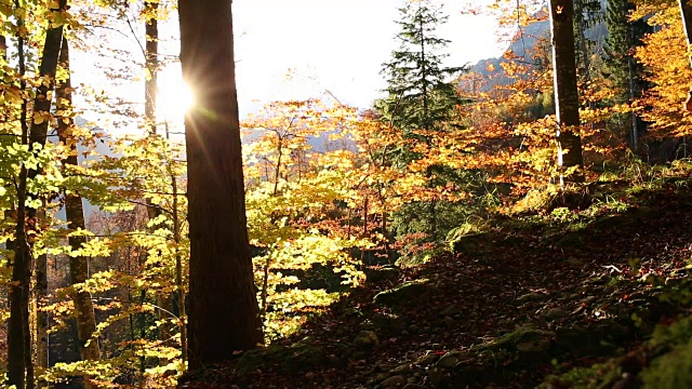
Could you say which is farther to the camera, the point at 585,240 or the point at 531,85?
the point at 531,85

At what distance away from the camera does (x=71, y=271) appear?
9484 millimetres

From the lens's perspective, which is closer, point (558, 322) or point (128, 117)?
point (558, 322)

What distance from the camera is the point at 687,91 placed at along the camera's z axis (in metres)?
14.9

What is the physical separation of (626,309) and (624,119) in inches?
1454

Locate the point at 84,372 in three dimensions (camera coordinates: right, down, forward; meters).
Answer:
(-4.53, 3.09, 8.02)

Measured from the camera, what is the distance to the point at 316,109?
920 centimetres

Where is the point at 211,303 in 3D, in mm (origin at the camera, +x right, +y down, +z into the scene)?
(-1407, 1136, 4828)

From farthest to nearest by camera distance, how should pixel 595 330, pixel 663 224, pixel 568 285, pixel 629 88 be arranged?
pixel 629 88, pixel 663 224, pixel 568 285, pixel 595 330

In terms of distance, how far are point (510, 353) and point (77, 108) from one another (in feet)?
23.4

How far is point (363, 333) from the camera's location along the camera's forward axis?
4.42 m

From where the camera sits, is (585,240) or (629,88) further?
(629,88)

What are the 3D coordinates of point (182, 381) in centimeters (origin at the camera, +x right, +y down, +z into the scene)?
(-158, 181, 446)

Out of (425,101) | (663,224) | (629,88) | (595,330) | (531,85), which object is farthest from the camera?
(629,88)

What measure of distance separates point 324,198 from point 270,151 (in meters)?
2.16

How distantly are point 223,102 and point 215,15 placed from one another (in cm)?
91

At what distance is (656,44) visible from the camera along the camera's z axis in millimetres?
18094

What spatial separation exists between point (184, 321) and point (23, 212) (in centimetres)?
315

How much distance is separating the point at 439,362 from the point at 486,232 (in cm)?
402

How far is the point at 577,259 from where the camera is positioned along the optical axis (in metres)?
5.38

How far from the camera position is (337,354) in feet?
13.9

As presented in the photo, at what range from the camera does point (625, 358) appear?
1.46 meters

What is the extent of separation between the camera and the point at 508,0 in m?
9.10
